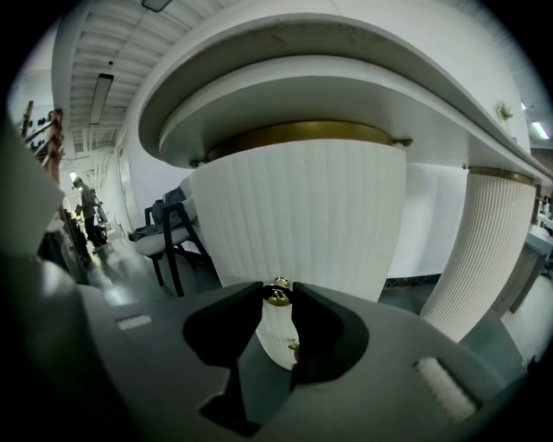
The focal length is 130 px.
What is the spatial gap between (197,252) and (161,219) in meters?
0.432

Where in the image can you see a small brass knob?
(277,293)

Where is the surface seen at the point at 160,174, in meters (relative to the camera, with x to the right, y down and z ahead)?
(-1.180, -0.437, 0.993)

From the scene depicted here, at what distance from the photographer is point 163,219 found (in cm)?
52.1

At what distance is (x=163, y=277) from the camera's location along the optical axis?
0.861 m

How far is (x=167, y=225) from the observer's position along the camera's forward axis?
534 millimetres

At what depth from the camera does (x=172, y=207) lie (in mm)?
557

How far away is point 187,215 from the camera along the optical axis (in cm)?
63.5

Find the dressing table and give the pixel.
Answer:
[302,207]

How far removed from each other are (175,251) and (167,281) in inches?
20.60

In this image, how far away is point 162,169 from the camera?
0.958m

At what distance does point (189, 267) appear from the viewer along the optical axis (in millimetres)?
1033

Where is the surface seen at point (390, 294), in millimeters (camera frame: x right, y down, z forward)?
(719, 490, 608)

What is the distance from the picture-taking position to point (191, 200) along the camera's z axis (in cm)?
66.0
